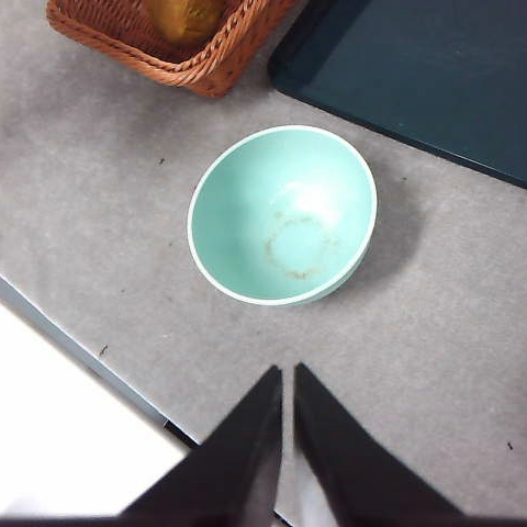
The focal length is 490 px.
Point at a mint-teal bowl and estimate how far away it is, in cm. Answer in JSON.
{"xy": [282, 211], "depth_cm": 35.7}
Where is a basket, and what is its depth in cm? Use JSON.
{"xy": [116, 27], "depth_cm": 46.3}
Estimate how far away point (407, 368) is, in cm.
30.5
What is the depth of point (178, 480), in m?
0.074
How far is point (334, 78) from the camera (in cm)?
39.2
